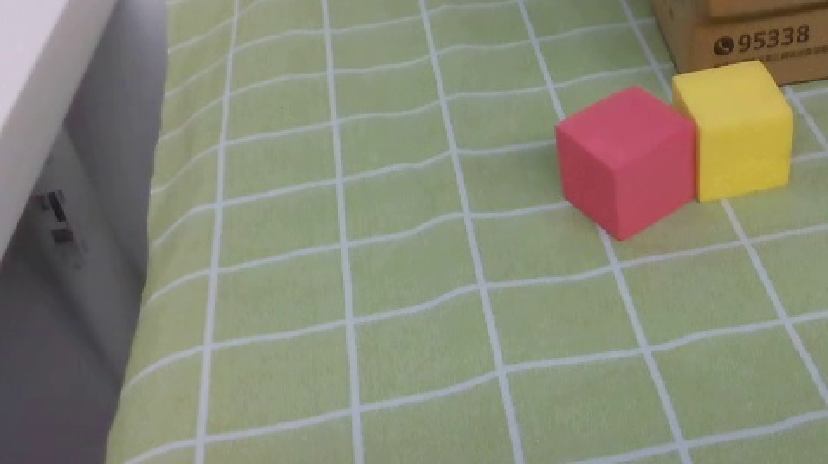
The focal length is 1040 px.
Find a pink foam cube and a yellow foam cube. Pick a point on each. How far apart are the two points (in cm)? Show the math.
Pink foam cube: at (624, 160), depth ~ 37.2 cm
Yellow foam cube: at (735, 128), depth ~ 38.5 cm
Difference in the image plane ~ 4.3 cm
Depth difference = 38.5 - 37.2 = 1.3 cm
Straight-line distance = sqrt(difference in the image plane**2 + depth difference**2) = sqrt(4.3**2 + 1.3**2) = 4.5 cm
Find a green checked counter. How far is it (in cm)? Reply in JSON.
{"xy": [433, 376], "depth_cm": 35.1}
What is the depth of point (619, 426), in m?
0.33
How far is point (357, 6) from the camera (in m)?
0.55
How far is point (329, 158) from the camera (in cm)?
44.9
